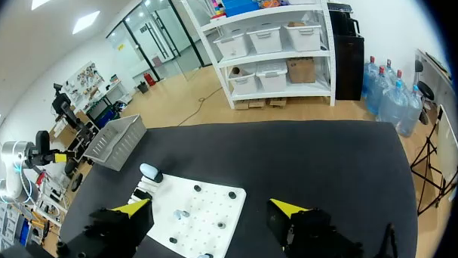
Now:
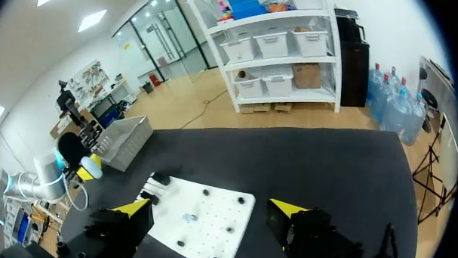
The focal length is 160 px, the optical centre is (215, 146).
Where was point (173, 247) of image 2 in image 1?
[166, 244]
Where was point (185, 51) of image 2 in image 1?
[179, 50]
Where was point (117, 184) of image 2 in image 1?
[111, 184]
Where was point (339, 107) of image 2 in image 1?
[335, 100]
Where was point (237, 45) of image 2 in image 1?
[230, 42]
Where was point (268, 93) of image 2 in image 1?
[263, 88]
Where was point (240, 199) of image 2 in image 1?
[231, 193]
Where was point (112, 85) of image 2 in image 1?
[107, 86]
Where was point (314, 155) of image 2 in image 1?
[307, 147]
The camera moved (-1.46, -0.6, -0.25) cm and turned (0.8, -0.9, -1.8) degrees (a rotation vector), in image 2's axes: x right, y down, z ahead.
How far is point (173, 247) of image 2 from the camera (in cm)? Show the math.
In image 1: (166, 244)
Lens distortion: too large to triangulate
Depth ≈ 26.3 cm
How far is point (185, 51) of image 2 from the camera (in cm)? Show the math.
In image 1: (179, 50)
Lens distortion: too large to triangulate
Depth ≈ 322.5 cm
